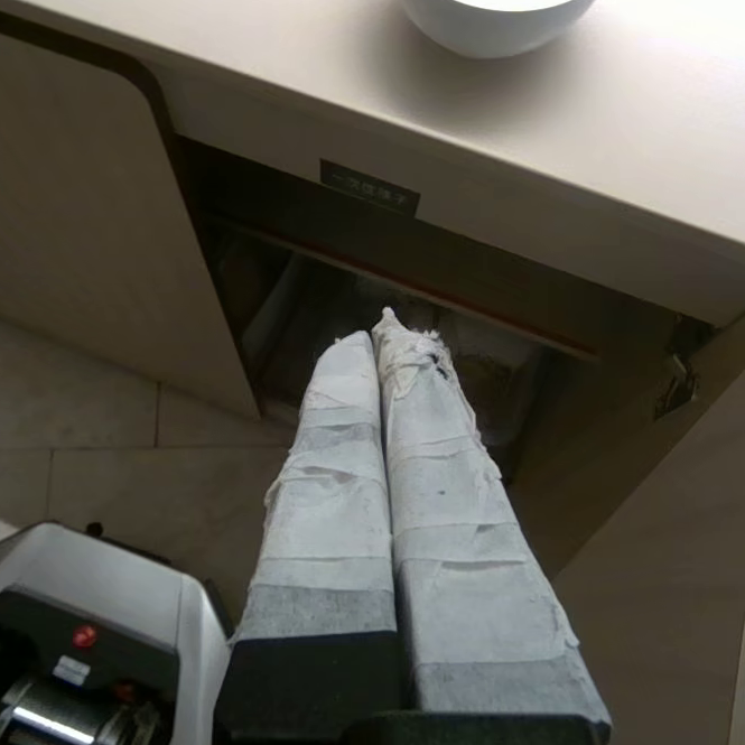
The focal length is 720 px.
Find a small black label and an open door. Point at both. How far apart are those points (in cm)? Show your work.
Small black label: at (370, 187), depth: about 47.1 cm
Open door: at (673, 567), depth: about 43.6 cm
Gap across the image: about 30.1 cm
Depth gap = 47.1 - 43.6 = 3.5 cm
Straight-line distance = sqrt(gap across the image^2 + depth gap^2) = sqrt(30.1^2 + 3.5^2) = 30.3 cm
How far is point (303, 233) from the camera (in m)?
0.85
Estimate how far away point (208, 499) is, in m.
1.28
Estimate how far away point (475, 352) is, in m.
1.03
